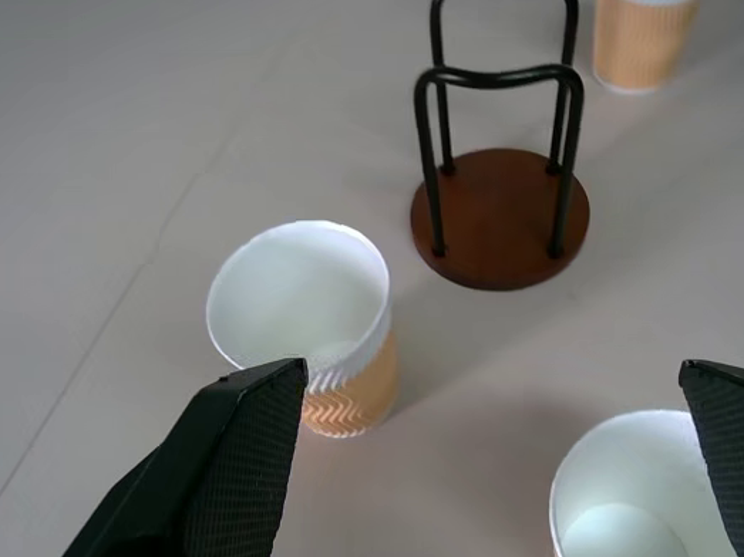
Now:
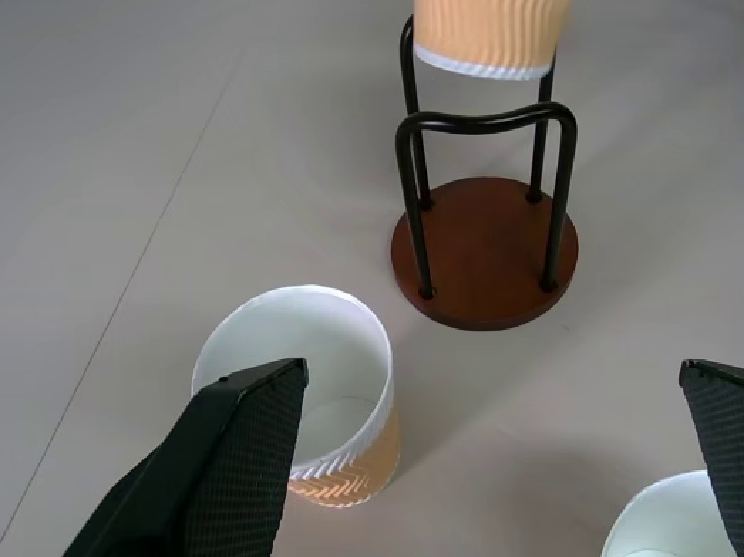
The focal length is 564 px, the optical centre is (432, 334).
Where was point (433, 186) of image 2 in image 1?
[457, 154]
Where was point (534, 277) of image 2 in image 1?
[542, 244]
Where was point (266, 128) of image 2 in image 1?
[306, 90]
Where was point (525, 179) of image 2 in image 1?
[546, 153]
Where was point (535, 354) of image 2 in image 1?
[536, 317]
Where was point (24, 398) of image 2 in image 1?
[63, 317]
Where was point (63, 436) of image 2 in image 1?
[93, 354]
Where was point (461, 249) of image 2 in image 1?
[477, 213]
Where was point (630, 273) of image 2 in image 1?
[639, 249]
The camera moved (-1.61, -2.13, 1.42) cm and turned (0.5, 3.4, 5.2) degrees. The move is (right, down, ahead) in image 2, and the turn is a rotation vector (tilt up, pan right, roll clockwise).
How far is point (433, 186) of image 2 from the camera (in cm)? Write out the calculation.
Same point in image 1: (457, 154)
Lens distortion: small
Corrected for the turn = (457, 154) rotated by (-0.5, -3.4, -5.2) degrees = (407, 159)
Shift in y = 159 − 186 = -27 px
Pixels from centre = 159 − 334 = -175 px
Depth = (focal length × move down − pixels from centre × move ahead) / shift = (564 × (-2.13) − (-175) × 1.42) / (-27) = (-1201.32 − (-248.5)) / (-27) = -952.82 / (-27) = 35.3 cm
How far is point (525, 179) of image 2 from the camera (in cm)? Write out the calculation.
Same point in image 1: (546, 153)
Lens distortion: small
Corrected for the turn = (546, 153) rotated by (-0.5, -3.4, -5.2) degrees = (495, 152)
Shift in x = 495 − 525 = -30 px
Pixels from centre = 495 − 432 = 63 px
Depth = (focal length × move right − pixels from centre × move ahead) / shift = (564 × (-1.61) − 63 × 1.42) / (-30) = (-908.04 − 89.46) / (-30) = -997.5 / (-30) = 33.2 cm
